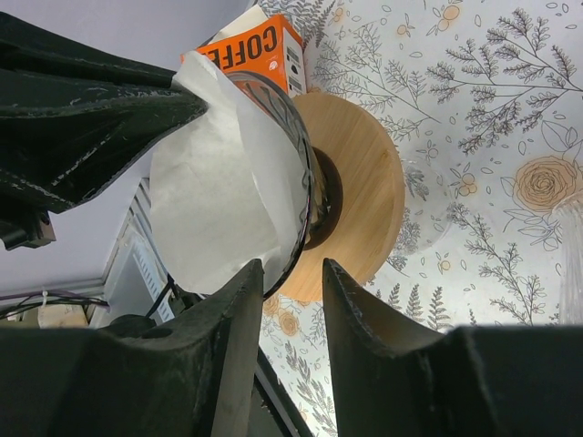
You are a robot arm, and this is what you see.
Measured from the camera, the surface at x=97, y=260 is 72.7 centimeters away.
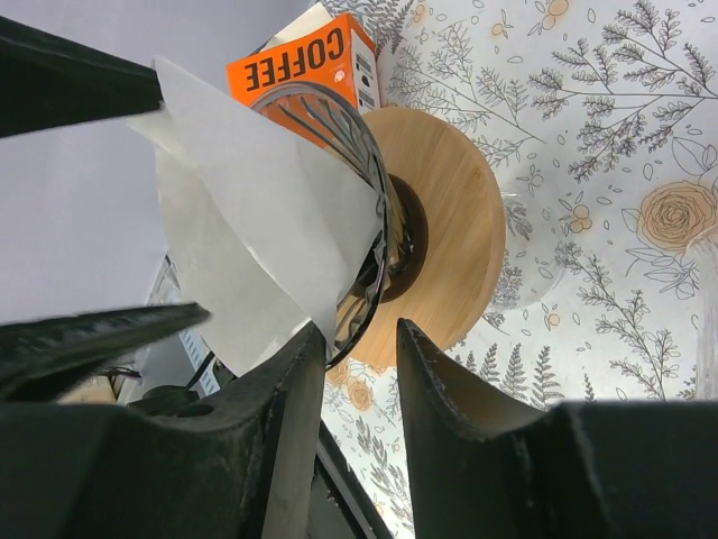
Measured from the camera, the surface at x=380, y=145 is 20.4 centimeters away.
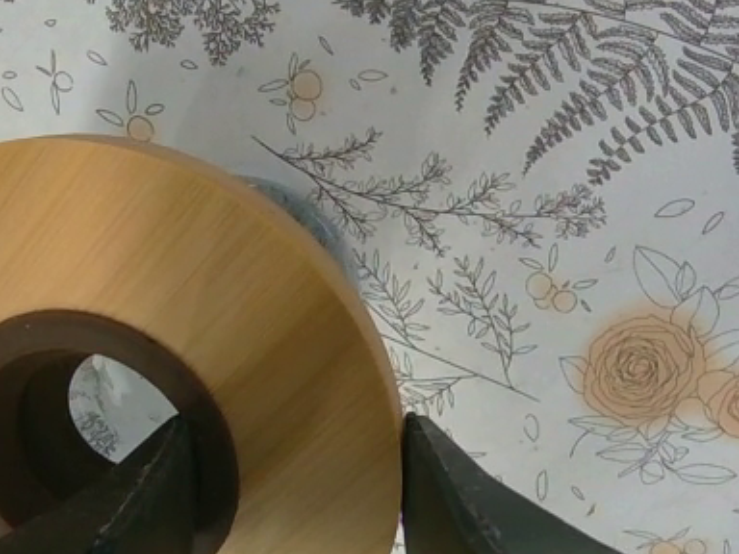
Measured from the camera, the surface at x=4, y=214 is 12.6 centimeters away.
